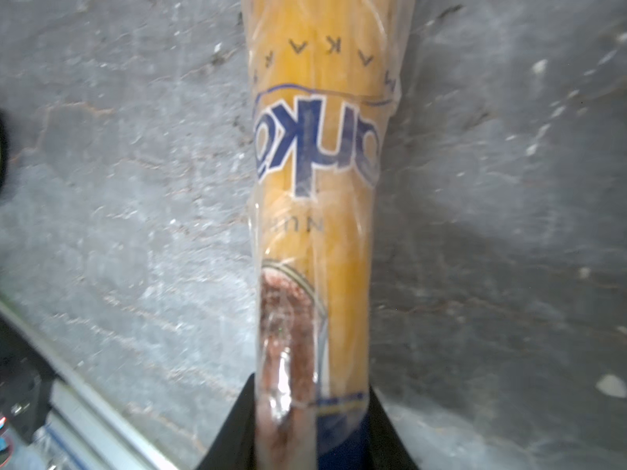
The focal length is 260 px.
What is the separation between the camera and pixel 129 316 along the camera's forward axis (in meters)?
0.18

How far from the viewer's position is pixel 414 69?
4.28 inches

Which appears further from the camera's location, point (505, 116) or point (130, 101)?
point (130, 101)

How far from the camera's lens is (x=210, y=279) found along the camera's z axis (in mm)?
153

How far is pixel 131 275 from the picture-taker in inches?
6.98

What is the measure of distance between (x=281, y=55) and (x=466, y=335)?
114 mm

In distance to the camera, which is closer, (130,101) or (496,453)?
(496,453)

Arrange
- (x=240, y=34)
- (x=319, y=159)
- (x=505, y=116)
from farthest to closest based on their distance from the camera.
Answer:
(x=240, y=34)
(x=505, y=116)
(x=319, y=159)

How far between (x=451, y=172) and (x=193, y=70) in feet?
0.48

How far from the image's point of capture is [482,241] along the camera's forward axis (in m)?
0.10

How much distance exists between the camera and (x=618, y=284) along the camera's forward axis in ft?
0.30

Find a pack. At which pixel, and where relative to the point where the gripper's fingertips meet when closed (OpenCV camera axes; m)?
[313,163], offset (0.004, -0.066, -0.032)

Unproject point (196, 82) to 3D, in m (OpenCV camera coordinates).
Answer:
(-0.067, -0.082, 0.150)

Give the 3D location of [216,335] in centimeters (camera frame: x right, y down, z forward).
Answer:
(-5.8, 5.5, 15.4)

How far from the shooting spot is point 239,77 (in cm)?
14.0

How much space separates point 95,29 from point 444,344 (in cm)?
28.0

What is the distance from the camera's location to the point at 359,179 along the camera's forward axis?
67 mm

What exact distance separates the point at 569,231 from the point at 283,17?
0.11 m
